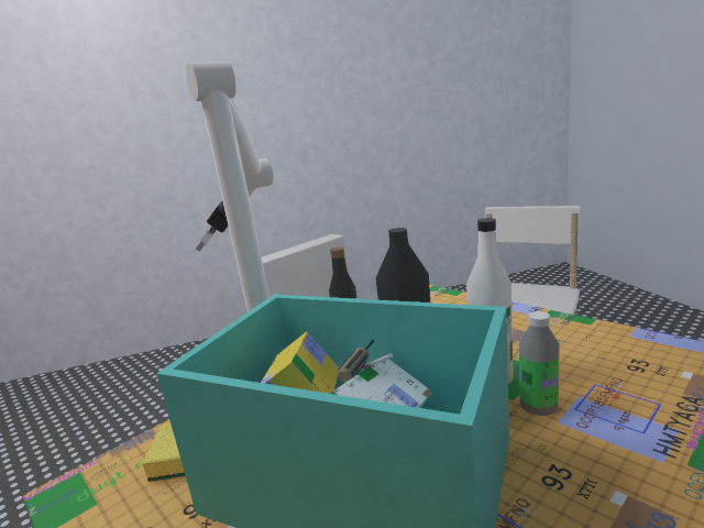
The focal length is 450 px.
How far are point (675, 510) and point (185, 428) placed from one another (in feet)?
1.969

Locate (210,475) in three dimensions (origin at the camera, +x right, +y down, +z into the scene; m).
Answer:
(-0.180, 0.270, 0.574)

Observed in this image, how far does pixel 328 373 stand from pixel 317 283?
170.4 cm

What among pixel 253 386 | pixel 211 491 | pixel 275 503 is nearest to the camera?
pixel 253 386

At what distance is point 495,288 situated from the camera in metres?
0.759

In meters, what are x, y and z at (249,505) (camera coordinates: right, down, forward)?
(-0.128, 0.300, 0.560)

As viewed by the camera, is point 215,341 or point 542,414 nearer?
point 215,341

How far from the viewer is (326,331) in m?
0.738

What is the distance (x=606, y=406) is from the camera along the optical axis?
0.728 metres

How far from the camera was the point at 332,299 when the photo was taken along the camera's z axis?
71.8 cm

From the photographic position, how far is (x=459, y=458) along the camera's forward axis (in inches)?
16.04

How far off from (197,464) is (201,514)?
0.088 metres

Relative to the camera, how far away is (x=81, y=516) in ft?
2.093

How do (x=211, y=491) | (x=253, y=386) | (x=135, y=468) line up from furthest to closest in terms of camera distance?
1. (x=135, y=468)
2. (x=211, y=491)
3. (x=253, y=386)

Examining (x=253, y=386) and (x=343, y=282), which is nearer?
(x=253, y=386)

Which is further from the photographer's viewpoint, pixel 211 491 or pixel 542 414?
pixel 542 414

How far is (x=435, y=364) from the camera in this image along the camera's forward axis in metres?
0.673

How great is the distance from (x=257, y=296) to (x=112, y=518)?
39.1 centimetres

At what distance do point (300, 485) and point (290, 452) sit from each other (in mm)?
44

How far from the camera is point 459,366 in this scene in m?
0.658

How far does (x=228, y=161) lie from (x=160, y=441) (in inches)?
18.56

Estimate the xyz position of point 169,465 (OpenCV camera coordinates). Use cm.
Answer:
(-27.6, 30.6, 68.2)

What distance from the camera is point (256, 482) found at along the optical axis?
53.9cm
